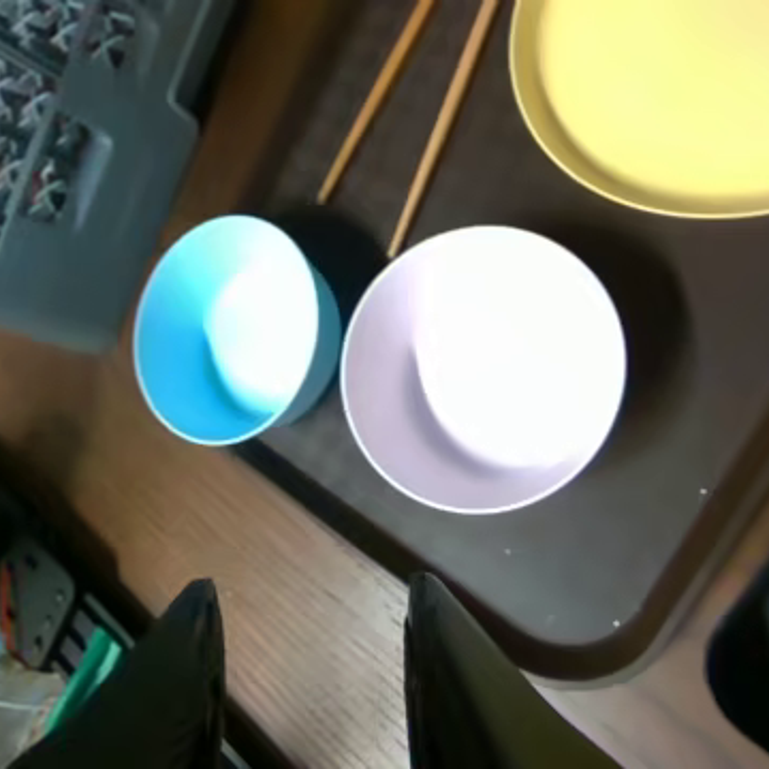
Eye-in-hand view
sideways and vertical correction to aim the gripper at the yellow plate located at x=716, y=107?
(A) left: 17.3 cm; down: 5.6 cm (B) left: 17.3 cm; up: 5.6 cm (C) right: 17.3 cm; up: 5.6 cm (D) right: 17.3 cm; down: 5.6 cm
(C)
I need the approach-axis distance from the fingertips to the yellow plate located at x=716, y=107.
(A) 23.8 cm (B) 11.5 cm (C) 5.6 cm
(A)
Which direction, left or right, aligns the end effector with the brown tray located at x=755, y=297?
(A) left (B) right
(B)
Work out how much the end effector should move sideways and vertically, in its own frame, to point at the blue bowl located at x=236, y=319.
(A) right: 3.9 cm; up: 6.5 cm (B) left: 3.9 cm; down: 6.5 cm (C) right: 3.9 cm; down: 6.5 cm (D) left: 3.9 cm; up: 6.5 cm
(B)
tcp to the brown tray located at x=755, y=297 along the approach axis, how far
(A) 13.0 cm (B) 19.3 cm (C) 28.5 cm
(B)
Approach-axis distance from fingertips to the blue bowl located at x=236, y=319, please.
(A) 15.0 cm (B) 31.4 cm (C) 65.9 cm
(B)
